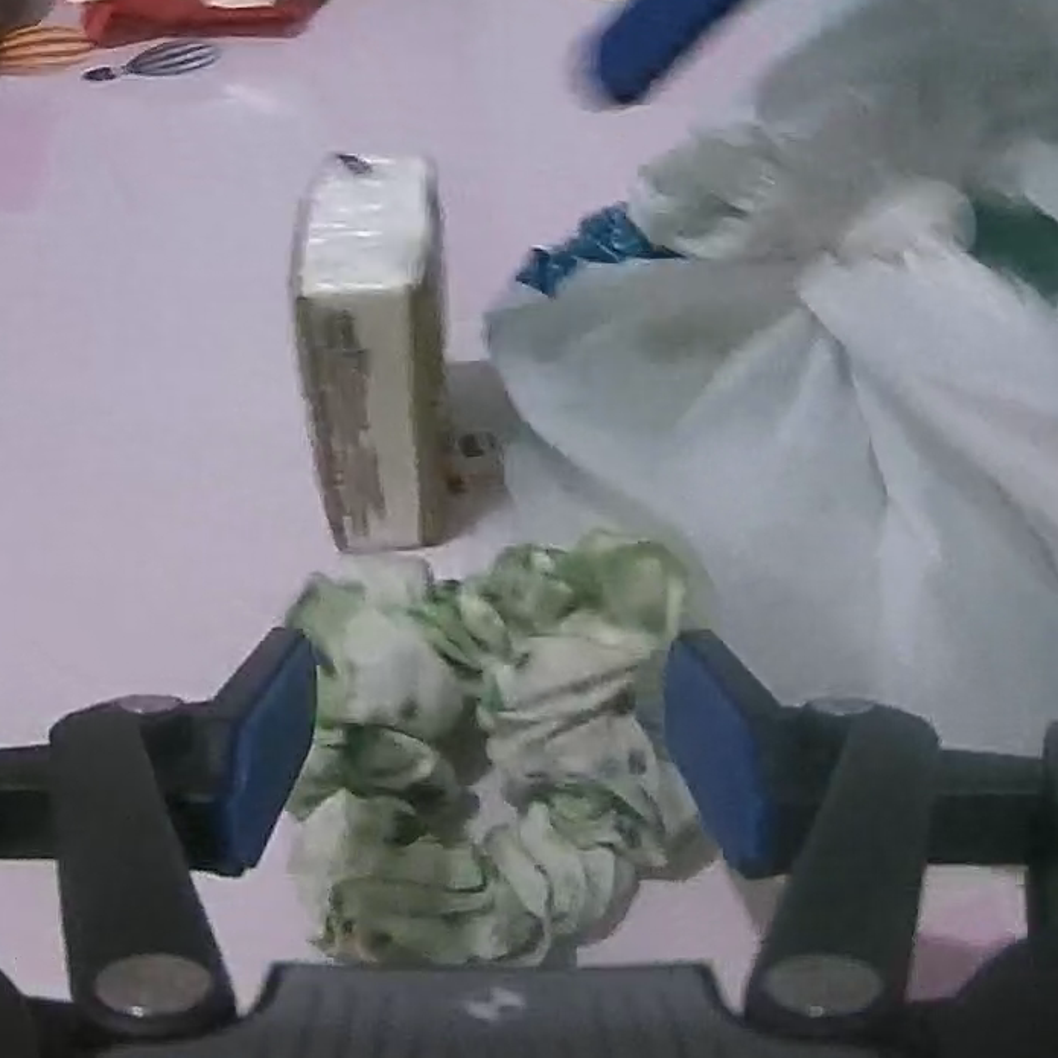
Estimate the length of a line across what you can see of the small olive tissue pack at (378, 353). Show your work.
Physical span: about 2.9 cm
Endpoints: (297, 357), (445, 350)
Span in pixels = sqrt((445 - 297)^2 + (357 - 350)^2) = 148 px
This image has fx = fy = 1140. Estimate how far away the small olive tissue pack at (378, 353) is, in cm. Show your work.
Distance from the camera = focal length * physical span / span in pixels = 1140 * 2.9 / 148 = 22.3 cm
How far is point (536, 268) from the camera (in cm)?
27.4
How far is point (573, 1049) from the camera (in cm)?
5.5
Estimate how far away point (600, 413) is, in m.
0.21
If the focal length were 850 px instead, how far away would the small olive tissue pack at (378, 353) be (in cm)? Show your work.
Distance from the camera = focal length * physical span / span in pixels = 850 * 2.9 / 148 = 16.7 cm
